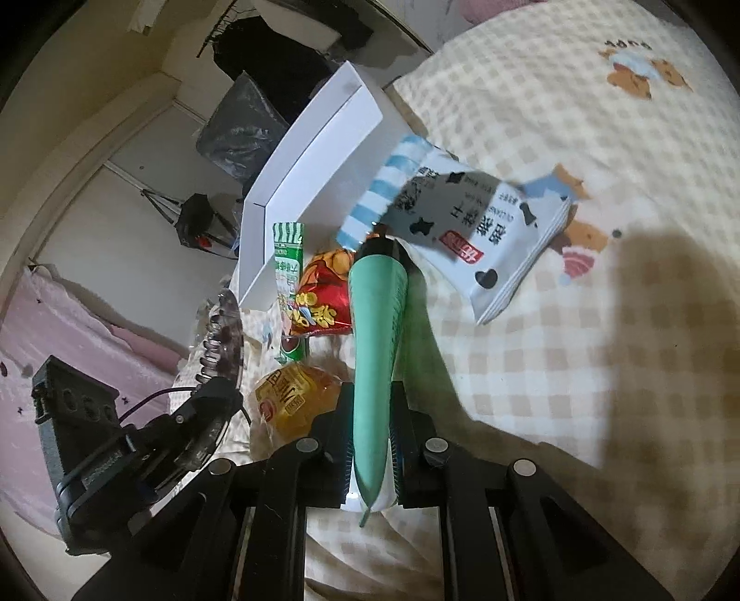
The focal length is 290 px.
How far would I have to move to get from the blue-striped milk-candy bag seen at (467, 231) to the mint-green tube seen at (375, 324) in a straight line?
0.051 m.
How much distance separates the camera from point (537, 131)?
0.092 m.
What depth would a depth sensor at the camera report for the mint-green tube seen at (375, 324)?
0.110 m.
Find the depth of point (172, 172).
1.348 m.
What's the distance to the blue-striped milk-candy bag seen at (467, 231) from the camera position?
0.101 m.
